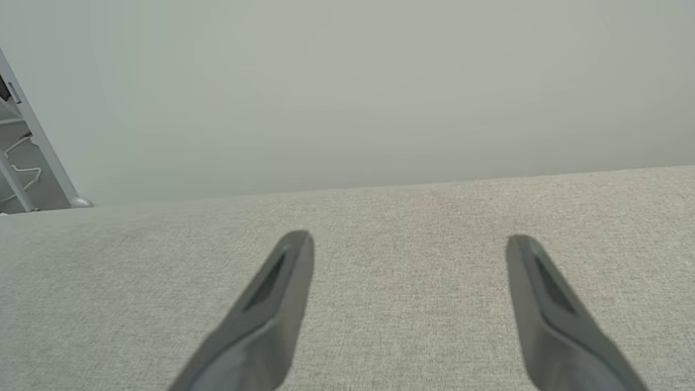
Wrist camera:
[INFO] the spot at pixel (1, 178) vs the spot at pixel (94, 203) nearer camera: The spot at pixel (94, 203)
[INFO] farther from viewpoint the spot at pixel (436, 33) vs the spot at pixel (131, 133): The spot at pixel (131, 133)
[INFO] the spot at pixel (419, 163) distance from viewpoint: 65.2cm
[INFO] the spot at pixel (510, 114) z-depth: 58.4cm
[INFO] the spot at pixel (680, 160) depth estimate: 55.8cm
